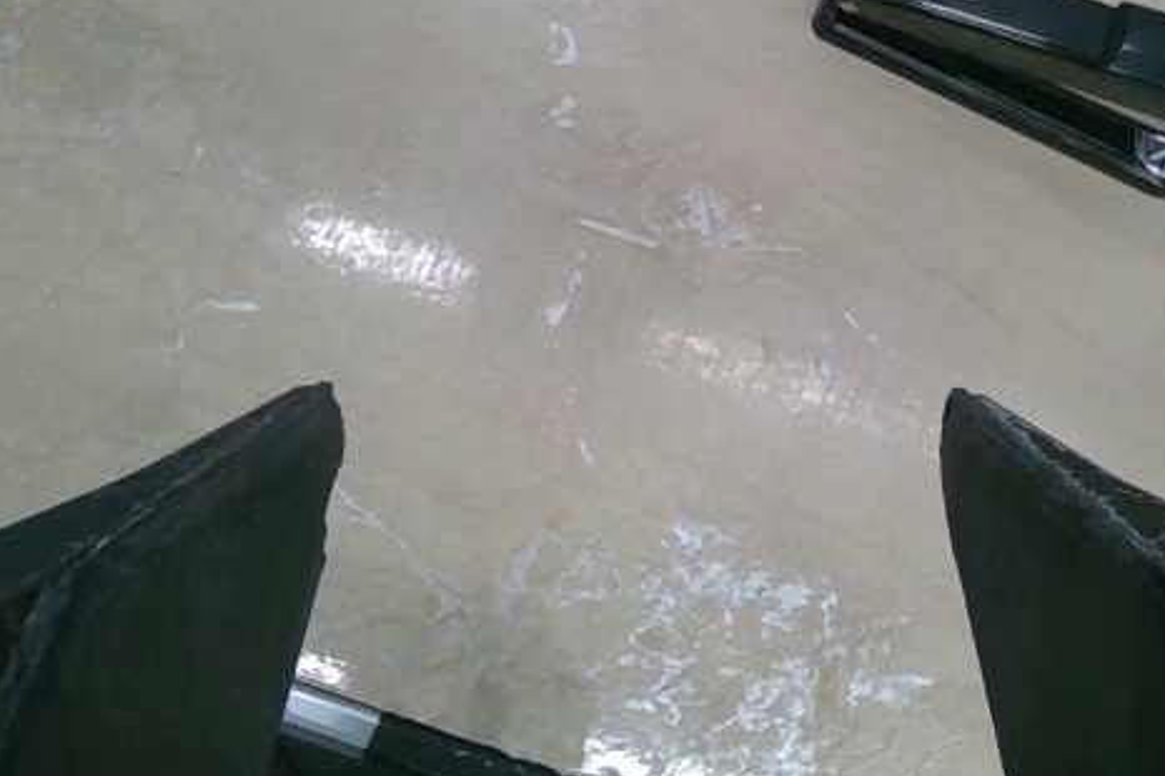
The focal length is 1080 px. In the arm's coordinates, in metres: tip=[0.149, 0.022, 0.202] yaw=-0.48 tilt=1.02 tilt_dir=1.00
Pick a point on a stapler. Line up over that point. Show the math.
Stapler: pixel (1128, 83)
Going straight down, the gripper lands at: (570, 419)
Gap right in the image ≈ 0.159 m
Gap up in the image ≈ 0.099 m
Image right, in the arm's axes = (cos(yaw), sin(yaw)) = (cos(-0.48), sin(-0.48)) = (0.887, -0.462)
Image up, in the arm's axes = (-sin(yaw), cos(yaw)) = (0.462, 0.887)
Move = gap right × image right + gap up × image up = 0.159 × (0.887, -0.462) + 0.099 × (0.462, 0.887) = (0.187, 0.014) m
New position = tip + move = (0.149, 0.022) + (0.187, 0.014) = (0.336, 0.036) m
Distance to move = √(0.187² + 0.014²) = 0.188 m
Lined up already (within 0.02 m)? 0.188 ≥ 0.02, so no
